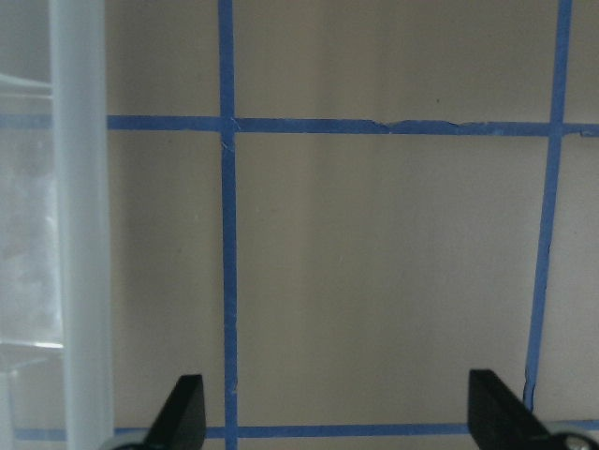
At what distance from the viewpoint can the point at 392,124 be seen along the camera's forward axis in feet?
1.025

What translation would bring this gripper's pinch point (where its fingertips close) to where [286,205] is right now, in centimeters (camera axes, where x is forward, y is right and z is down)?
(16.0, -2.2, -7.2)

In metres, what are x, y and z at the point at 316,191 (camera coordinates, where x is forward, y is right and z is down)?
(0.319, 0.011, -0.024)

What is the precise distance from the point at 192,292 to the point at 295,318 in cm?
8.1

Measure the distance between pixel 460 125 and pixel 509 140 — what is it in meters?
0.038

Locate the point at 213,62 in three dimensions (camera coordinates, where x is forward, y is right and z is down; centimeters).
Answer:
(30.1, -6.1, -11.2)

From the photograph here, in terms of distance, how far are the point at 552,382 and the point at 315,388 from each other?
7.59 inches

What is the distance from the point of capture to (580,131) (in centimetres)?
31.8

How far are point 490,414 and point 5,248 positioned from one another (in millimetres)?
336

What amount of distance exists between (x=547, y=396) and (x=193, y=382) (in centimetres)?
33.3

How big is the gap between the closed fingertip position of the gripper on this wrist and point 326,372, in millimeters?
193

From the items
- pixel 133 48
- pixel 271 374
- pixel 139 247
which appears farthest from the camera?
pixel 271 374

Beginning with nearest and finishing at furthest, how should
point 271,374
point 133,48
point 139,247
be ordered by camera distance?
point 133,48
point 139,247
point 271,374

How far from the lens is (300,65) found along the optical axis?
0.995 feet

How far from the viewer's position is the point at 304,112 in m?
0.309

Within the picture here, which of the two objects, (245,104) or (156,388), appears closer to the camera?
(245,104)

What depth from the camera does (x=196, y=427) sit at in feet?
0.440

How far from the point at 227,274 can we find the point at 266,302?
3.6 centimetres

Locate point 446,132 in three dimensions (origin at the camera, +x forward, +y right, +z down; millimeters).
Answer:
(315, 105, -67)

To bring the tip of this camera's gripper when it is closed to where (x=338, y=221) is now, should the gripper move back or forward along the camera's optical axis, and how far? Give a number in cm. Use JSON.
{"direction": "forward", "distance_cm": 16.3}

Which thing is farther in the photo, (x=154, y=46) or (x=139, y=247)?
(x=139, y=247)

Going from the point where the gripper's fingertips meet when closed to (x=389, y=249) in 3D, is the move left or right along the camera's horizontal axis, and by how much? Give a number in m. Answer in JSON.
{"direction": "right", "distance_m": 0.055}

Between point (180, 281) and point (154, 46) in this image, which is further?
point (180, 281)

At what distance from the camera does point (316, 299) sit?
333 mm

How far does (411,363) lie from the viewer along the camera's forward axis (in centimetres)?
34.5

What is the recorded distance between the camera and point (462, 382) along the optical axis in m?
0.350

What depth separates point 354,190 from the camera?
12.59 inches
